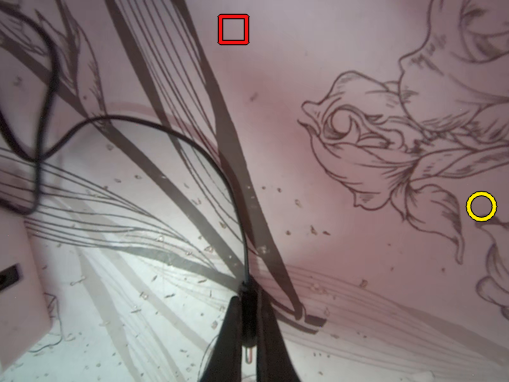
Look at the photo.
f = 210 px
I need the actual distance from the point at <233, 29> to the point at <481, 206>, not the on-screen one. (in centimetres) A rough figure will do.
11

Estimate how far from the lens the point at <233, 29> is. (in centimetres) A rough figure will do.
8

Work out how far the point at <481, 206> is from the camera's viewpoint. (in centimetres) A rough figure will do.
8

